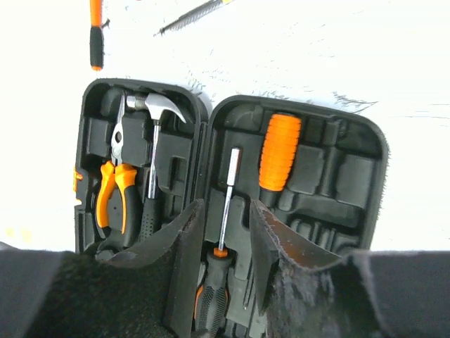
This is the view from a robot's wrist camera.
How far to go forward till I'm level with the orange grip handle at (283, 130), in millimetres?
Roughly 84 millimetres
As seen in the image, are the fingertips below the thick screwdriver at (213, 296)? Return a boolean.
False
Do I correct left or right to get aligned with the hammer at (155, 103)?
Left
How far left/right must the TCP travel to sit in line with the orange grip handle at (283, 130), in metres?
Right: 0.045 metres
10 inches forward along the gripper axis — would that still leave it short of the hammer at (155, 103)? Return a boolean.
False
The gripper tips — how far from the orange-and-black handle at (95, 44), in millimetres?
Roughly 264 millimetres
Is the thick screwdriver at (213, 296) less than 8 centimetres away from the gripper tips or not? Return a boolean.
False
